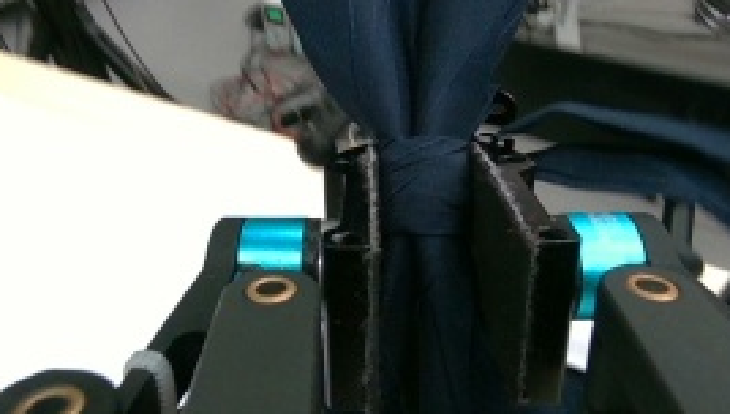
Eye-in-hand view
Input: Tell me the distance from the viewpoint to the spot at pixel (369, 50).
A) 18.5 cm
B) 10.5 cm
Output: B) 10.5 cm
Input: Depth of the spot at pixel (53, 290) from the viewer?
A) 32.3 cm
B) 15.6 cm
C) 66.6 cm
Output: A) 32.3 cm
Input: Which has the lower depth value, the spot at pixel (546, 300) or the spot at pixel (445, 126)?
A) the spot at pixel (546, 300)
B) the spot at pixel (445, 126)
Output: A) the spot at pixel (546, 300)
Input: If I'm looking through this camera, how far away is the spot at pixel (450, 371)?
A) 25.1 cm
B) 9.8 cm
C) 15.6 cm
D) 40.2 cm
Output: B) 9.8 cm
